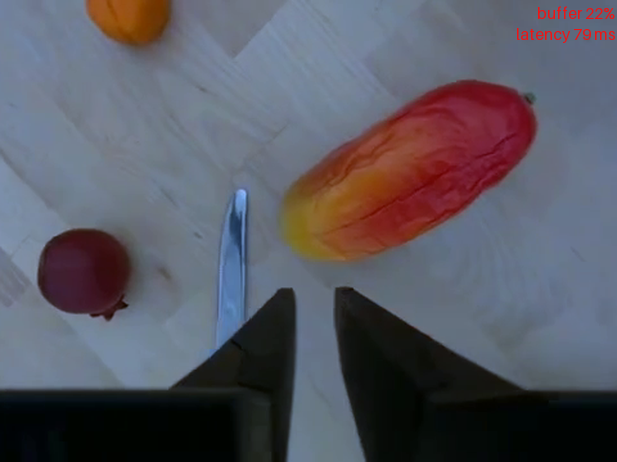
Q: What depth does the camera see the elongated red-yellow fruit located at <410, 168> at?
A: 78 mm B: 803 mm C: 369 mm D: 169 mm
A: D
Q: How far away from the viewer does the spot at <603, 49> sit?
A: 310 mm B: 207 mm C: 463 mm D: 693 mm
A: B
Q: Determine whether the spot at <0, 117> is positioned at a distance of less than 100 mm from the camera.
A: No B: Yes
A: A
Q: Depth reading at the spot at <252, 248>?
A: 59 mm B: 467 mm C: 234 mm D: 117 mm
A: C
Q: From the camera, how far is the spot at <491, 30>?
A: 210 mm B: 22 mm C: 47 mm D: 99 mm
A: A
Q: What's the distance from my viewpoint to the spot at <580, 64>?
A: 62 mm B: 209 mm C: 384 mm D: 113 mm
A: B
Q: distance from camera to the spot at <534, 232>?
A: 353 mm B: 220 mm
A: B
